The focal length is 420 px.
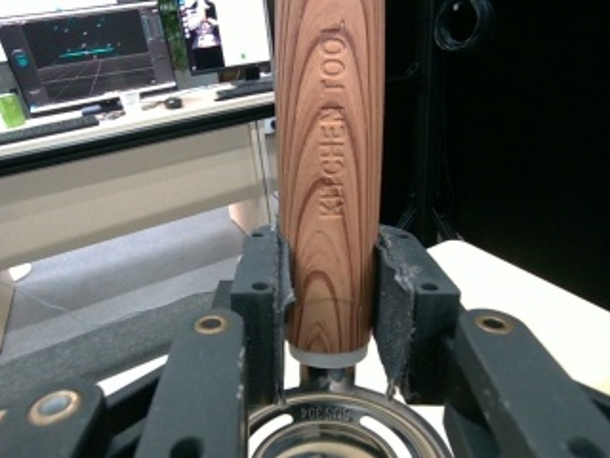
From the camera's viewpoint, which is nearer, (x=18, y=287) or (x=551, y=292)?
(x=551, y=292)

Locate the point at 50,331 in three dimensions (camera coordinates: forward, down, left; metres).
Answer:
(1.765, 0.445, 1.112)

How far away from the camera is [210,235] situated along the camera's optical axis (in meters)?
2.434

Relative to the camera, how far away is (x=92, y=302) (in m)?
1.936

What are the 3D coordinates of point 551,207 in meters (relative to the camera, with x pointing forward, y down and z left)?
(1.136, -0.060, -0.670)

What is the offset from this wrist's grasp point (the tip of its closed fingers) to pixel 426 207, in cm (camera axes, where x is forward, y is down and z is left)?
(138.8, -8.6, -42.8)

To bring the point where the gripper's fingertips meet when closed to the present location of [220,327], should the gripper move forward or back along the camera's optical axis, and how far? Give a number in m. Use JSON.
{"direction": "back", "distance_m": 0.042}

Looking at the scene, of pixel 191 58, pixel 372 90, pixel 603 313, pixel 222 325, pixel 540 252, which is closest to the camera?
pixel 222 325

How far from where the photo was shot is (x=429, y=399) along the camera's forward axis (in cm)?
8.5

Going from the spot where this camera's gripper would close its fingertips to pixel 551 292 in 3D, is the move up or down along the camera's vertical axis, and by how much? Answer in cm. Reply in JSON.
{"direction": "down", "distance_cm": 8.1}

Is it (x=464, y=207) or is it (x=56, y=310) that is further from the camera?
(x=56, y=310)

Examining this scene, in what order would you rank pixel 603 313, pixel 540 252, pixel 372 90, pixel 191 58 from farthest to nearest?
pixel 191 58 > pixel 540 252 > pixel 603 313 > pixel 372 90

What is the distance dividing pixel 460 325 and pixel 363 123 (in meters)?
0.048

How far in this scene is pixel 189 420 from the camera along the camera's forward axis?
52mm

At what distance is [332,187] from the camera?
0.314ft

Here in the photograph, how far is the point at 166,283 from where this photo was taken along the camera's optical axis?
2.029m

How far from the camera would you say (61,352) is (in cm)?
163.4

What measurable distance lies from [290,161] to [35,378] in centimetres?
183.4

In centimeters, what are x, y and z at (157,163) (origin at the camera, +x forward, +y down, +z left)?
(167.8, -27.0, 60.6)

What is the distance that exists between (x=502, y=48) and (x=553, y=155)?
321mm

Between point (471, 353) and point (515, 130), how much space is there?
4.160 feet

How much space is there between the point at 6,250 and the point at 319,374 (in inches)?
71.29

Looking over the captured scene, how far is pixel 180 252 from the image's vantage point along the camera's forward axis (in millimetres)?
2286

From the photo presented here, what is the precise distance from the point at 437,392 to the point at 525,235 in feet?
4.309

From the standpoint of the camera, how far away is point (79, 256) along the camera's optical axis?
2350mm

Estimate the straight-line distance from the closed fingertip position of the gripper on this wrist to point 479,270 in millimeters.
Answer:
593

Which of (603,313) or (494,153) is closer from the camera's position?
(603,313)
